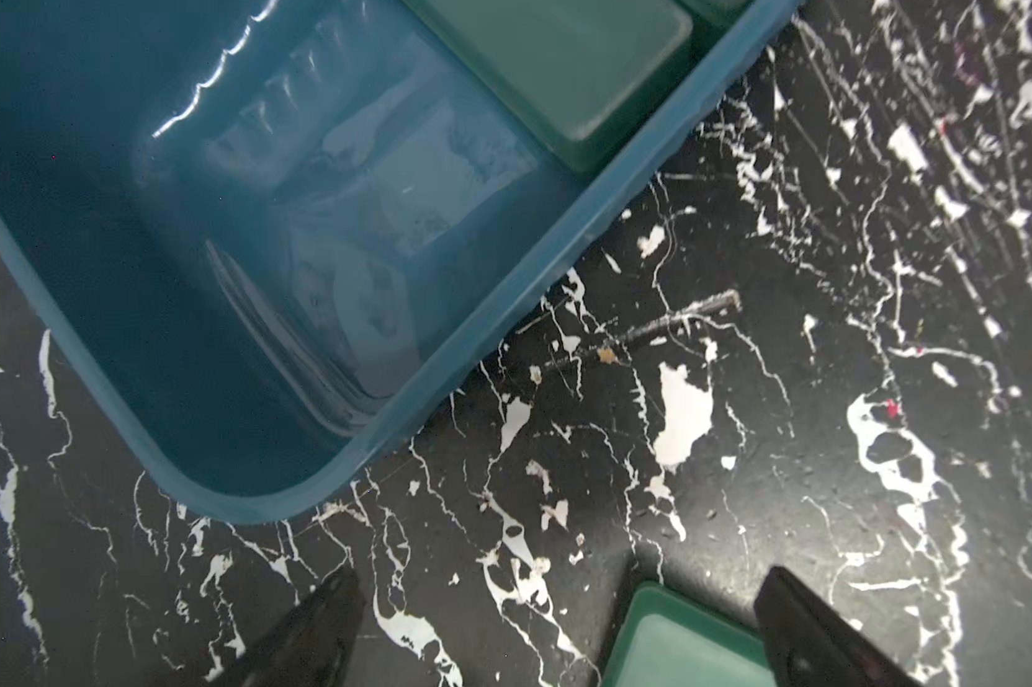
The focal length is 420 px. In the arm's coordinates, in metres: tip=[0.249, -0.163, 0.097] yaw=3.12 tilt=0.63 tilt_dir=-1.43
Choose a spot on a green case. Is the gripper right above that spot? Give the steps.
Green case: at (683, 669)
Going straight down, the gripper lands at: (588, 510)
Offset right in the image ≈ 0.034 m
Offset up in the image ≈ -0.046 m
Image right, in the arm's axes = (cos(yaw), sin(yaw)) = (cos(3.12), sin(3.12)) = (-1.000, 0.022)
Image up, in the arm's axes = (-sin(yaw), cos(yaw)) = (-0.022, -1.000)
Move = offset right × image right + offset up × image up = 0.034 × (-1.000, 0.022) + (-0.046) × (-0.022, -1.000) = (-0.033, 0.047) m
New position = tip + move = (0.249, -0.163) + (-0.033, 0.047) = (0.216, -0.116) m
Distance to move = √((-0.033)² + 0.047²) = 0.057 m
Lined up (within 0.02 m)? 0.057 ≥ 0.02, so no
